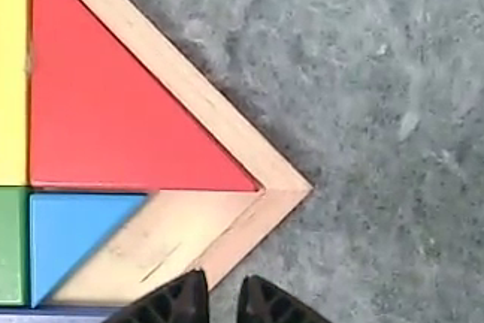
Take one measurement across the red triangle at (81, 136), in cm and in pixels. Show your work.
Physical size ≈ 4.8 cm
Endpoints: (32, 185), (148, 72)
Apparent size = √((148 − 32)² + (185 − 72)²) = 162 px
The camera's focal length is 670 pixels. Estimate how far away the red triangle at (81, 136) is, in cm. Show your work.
Depth = focal length × physical size ÷ apparent size = 670 × 4.8 ÷ 162 = 19.9 cm
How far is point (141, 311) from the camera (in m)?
0.117
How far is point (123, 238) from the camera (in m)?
0.210
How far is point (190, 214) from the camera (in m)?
0.208
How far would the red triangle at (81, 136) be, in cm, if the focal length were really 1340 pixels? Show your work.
Depth = focal length × physical size ÷ apparent size = 1340 × 4.8 ÷ 162 = 39.7 cm
